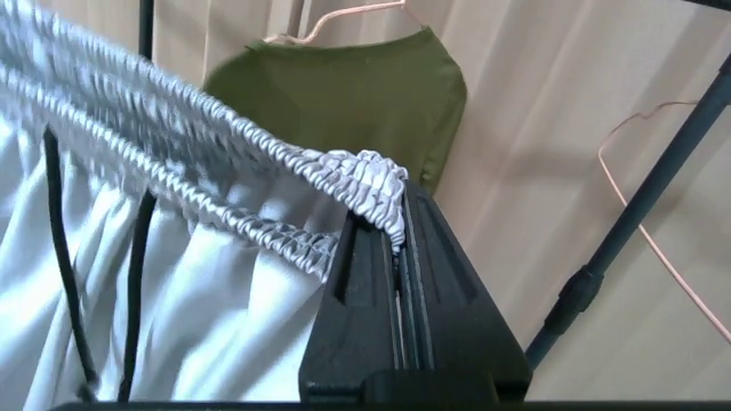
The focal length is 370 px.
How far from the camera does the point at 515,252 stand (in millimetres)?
692

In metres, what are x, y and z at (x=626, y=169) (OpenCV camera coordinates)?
(0.406, -0.058, 0.577)

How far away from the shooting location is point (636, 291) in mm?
652

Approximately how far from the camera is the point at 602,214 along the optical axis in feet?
2.02

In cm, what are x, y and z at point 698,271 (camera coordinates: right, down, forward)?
(54.8, 10.7, 60.8)

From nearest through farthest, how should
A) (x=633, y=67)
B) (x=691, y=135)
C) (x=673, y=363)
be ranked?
(x=691, y=135) < (x=633, y=67) < (x=673, y=363)

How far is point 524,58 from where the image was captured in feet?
1.78

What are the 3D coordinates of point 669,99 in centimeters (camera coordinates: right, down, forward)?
(42.8, -15.1, 52.0)

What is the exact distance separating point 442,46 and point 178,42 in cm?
49.1

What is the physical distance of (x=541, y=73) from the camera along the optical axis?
0.55m

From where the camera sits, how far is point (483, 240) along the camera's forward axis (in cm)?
70.0

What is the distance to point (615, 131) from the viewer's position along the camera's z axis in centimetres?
55.7

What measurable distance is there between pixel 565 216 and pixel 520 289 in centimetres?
17.4

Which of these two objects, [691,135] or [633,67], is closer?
[691,135]

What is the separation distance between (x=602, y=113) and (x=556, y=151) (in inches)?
3.19

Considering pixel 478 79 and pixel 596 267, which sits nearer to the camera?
pixel 596 267

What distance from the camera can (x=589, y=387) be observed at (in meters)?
0.77

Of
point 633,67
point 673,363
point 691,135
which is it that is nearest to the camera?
point 691,135

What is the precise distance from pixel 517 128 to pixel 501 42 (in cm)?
13.4

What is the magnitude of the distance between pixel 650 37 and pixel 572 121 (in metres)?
0.14

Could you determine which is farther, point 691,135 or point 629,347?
point 629,347

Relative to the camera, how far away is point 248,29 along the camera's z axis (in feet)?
2.10

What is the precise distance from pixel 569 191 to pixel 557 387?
0.45m
